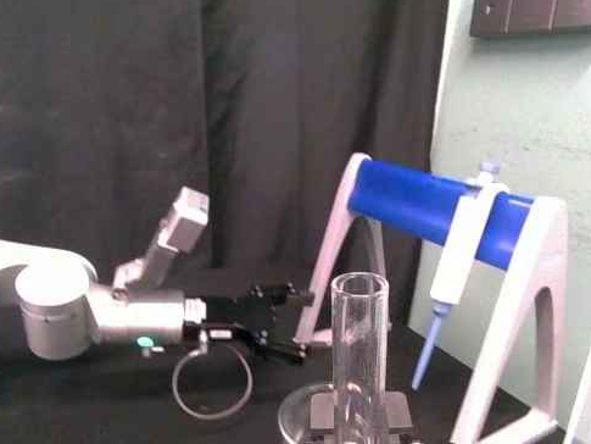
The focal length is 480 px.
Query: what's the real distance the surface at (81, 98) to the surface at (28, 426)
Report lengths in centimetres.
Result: 50.3 cm
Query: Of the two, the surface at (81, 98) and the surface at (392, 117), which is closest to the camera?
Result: The surface at (81, 98)
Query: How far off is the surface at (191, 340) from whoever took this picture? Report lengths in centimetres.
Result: 49.4 cm
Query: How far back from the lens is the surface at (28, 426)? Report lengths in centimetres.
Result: 49.5 cm
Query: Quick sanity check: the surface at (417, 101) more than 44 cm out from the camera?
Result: Yes
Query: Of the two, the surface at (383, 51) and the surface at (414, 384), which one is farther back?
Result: The surface at (383, 51)
